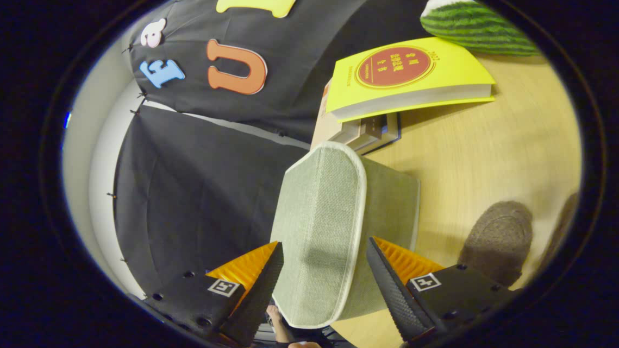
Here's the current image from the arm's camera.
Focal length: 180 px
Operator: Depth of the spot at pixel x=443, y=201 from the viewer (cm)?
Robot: Around 18.5 centimeters.
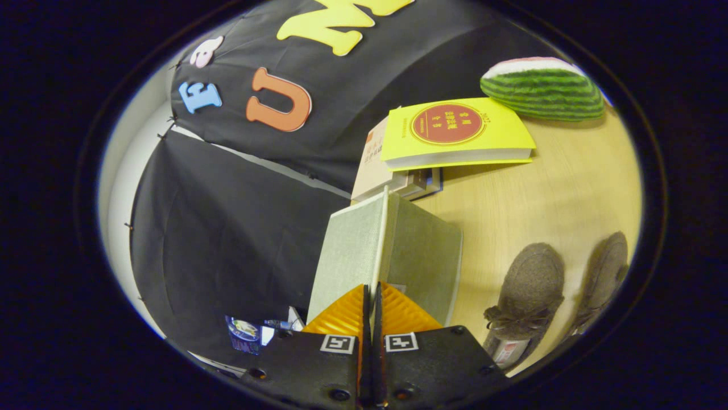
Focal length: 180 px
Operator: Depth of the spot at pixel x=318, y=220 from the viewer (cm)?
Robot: Around 100.5 centimeters.
